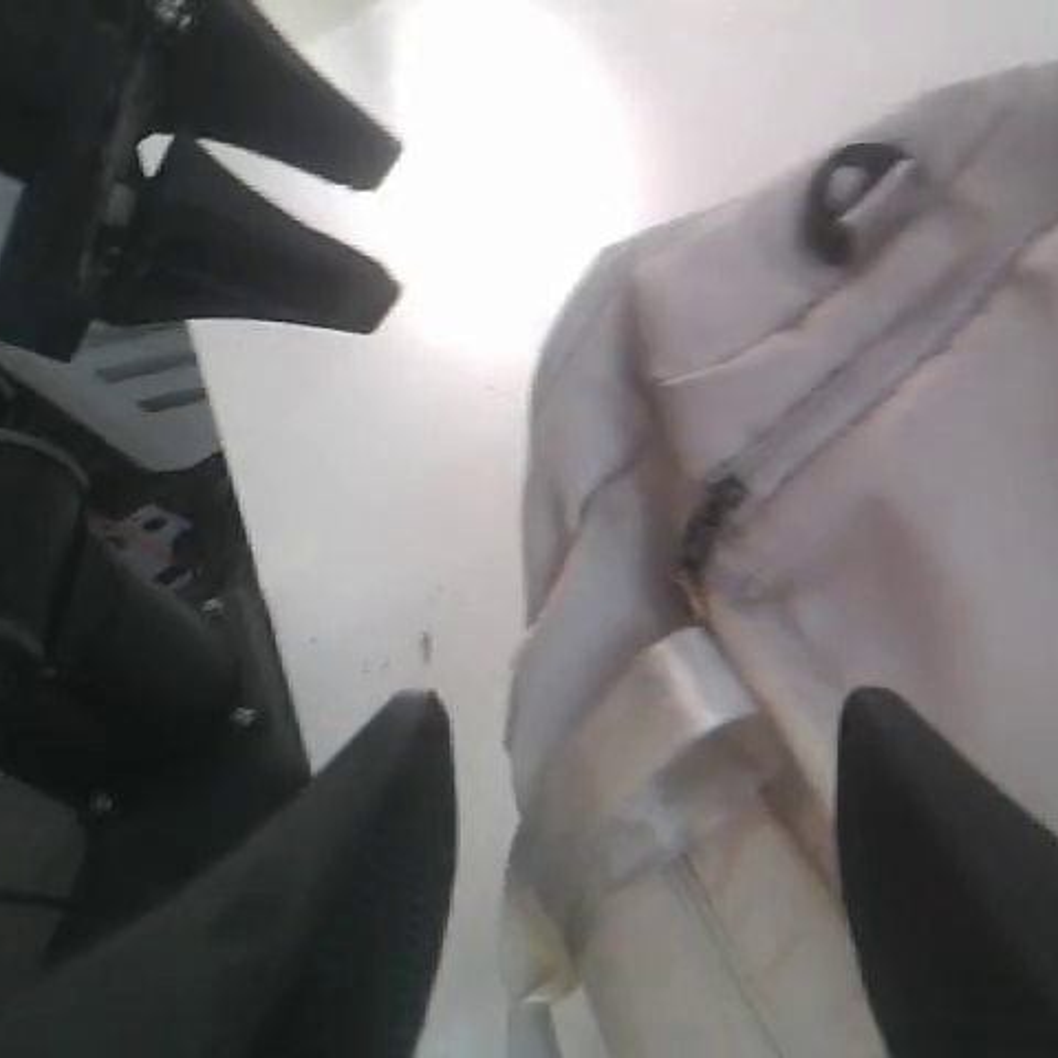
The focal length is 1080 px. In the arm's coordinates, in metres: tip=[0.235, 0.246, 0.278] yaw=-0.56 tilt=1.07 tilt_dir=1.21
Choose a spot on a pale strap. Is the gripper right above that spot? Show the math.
Pale strap: at (668, 805)
Going straight down, the gripper lands: below the picture
Offset right in the picture ≈ -0.048 m
Offset up in the picture ≈ 0.071 m
Picture right, in the arm's axes = (cos(yaw), sin(yaw)) = (cos(-0.56), sin(-0.56)) = (0.847, -0.531)
Picture up, in the arm's axes = (-sin(yaw), cos(yaw)) = (0.531, 0.847)
Move = offset right * picture right + offset up * picture up = -0.048 * (0.847, -0.531) + 0.071 * (0.531, 0.847) = (-0.003, 0.086) m
Goal = tip + move = (0.235, 0.246) + (-0.003, 0.086) = (0.232, 0.332) m
Distance to move = sqrt((-0.003)^2 + 0.086^2) = 0.086 m
Lined up (within 0.02 m)? 0.086 >= 0.02, so no
